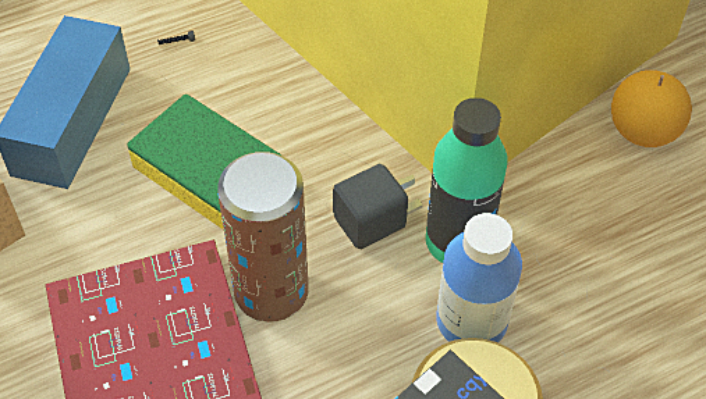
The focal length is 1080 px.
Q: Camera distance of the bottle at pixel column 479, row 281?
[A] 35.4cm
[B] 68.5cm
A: [B]
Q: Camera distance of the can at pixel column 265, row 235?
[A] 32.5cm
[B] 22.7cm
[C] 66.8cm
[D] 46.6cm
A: [C]
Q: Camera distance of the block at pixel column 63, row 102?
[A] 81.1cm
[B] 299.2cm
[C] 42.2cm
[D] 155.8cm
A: [A]
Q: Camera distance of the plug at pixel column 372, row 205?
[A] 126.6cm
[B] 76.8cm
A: [B]
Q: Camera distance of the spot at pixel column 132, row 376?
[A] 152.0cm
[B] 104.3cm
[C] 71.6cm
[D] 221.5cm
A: [C]
